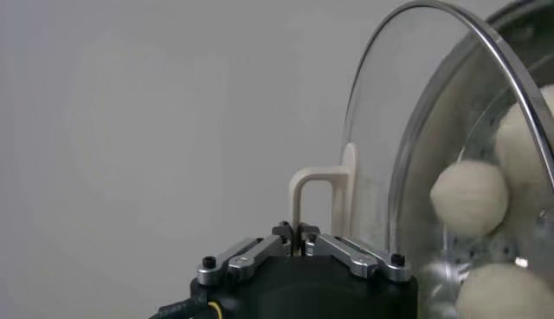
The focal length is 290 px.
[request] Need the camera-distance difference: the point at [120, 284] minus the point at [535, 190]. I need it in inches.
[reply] 12.6
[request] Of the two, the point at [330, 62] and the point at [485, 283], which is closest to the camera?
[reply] point at [485, 283]
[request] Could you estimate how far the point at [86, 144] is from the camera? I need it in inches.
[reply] 21.6
